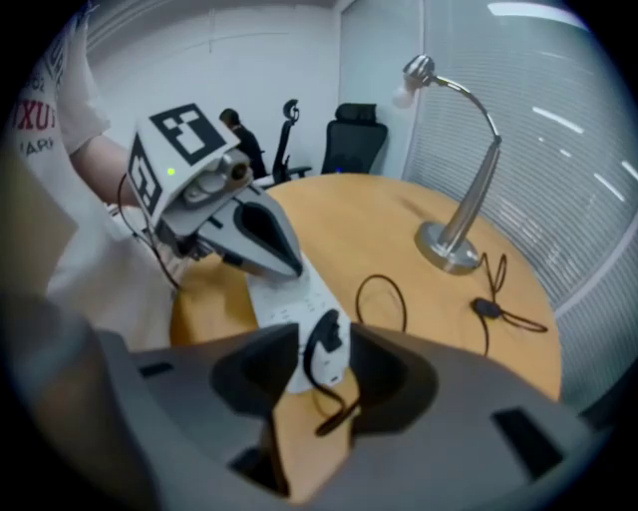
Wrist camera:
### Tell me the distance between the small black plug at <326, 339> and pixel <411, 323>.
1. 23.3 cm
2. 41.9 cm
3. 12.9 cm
3. 12.9 cm

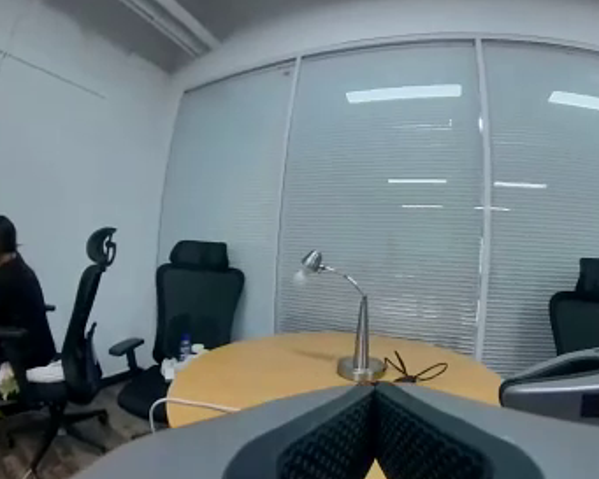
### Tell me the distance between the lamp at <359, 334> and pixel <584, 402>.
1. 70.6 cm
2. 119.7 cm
1. 70.6 cm

